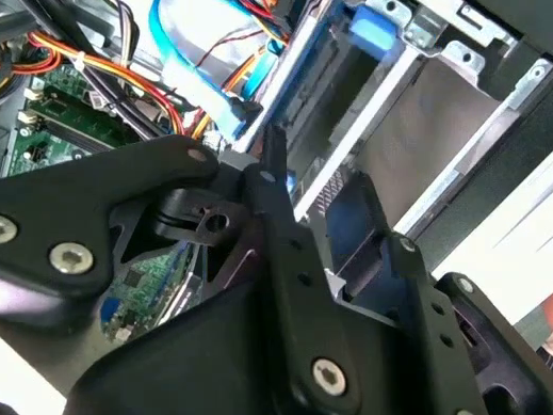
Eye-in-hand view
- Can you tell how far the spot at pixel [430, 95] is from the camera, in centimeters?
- about 26.1 centimeters
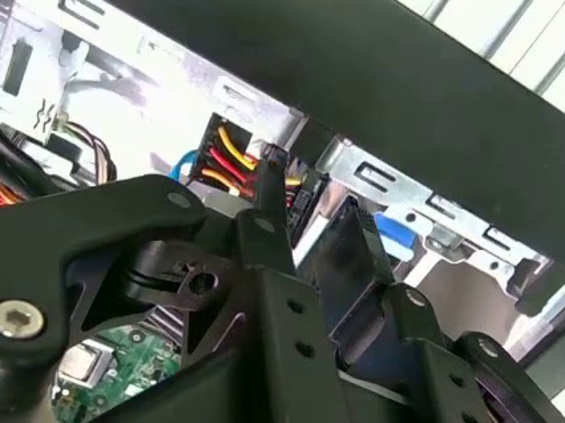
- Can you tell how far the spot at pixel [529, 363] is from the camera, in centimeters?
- about 18.1 centimeters
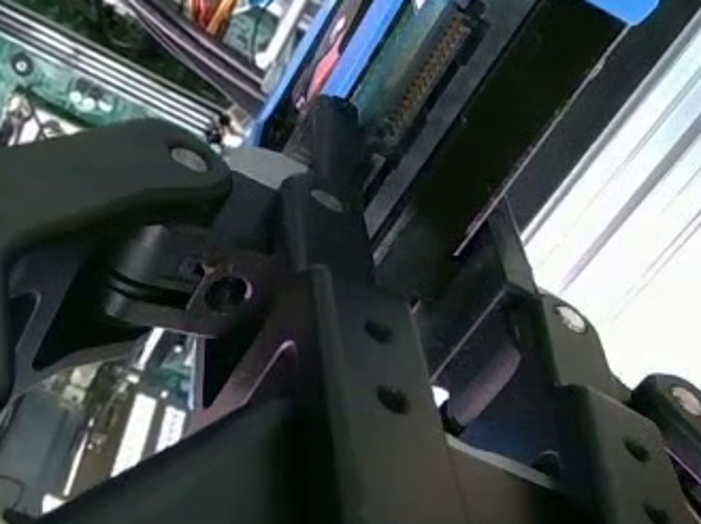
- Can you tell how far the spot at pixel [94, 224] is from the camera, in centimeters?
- about 9.4 centimeters
